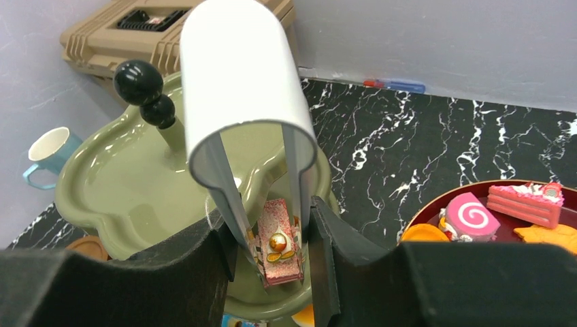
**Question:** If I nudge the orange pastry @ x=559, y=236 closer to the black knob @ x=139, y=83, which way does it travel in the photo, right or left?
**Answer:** left

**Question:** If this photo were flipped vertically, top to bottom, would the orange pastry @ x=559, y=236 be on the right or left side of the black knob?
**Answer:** right

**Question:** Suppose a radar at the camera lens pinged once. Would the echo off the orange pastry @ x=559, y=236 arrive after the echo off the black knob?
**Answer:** yes

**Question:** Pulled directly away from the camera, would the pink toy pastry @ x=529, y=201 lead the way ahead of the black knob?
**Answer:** yes

